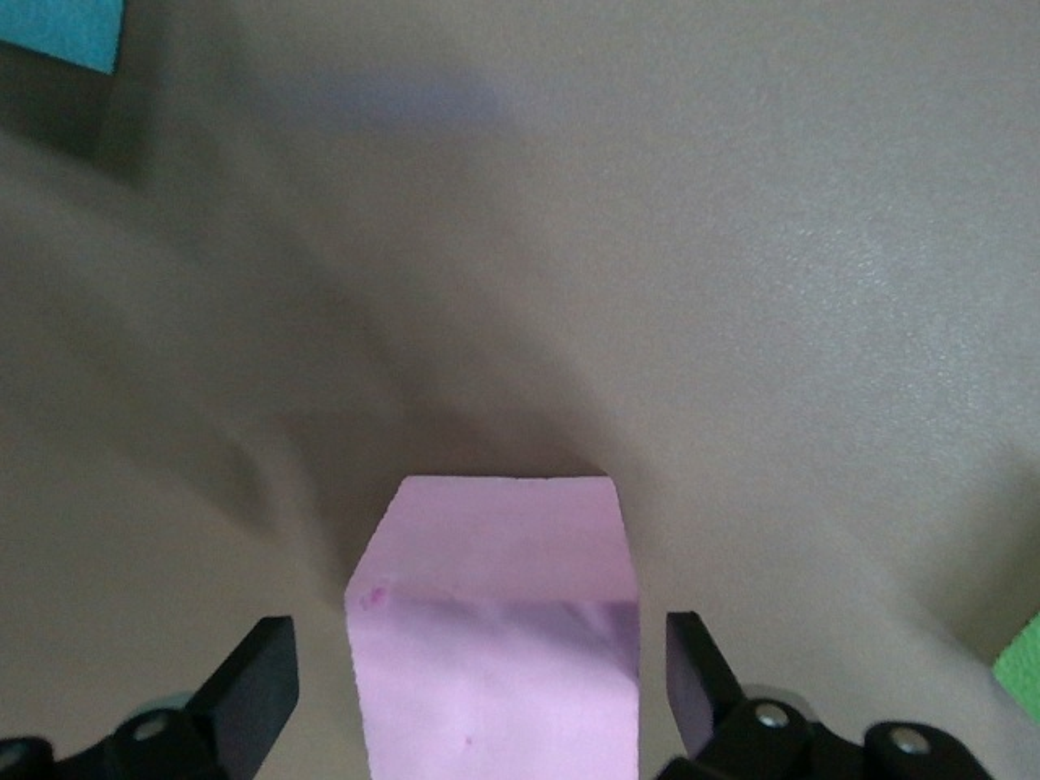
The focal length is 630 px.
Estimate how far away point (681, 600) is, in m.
0.195
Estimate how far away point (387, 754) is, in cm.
14.3
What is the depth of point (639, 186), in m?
0.163
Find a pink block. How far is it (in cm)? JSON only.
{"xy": [493, 602], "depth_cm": 13.0}
